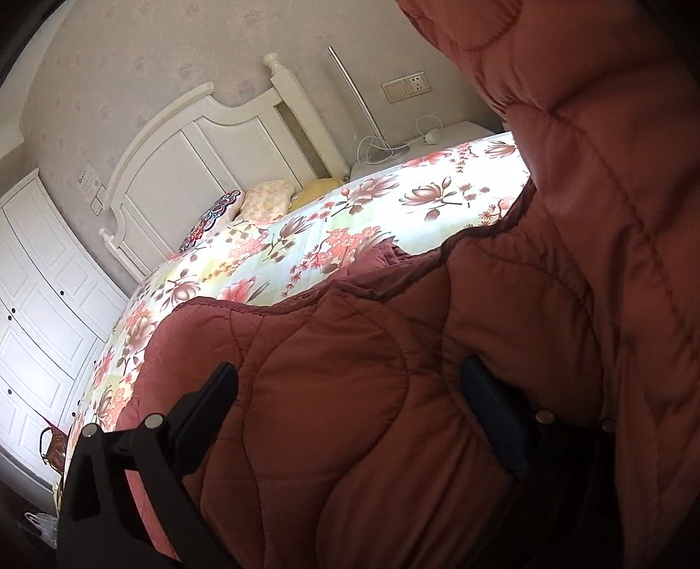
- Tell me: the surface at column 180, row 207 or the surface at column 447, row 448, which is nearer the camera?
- The surface at column 447, row 448
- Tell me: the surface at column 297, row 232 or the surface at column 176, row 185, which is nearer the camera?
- The surface at column 297, row 232
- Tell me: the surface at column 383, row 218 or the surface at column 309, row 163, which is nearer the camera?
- The surface at column 383, row 218
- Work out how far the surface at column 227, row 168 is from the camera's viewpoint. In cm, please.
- Approximately 98.6 centimetres
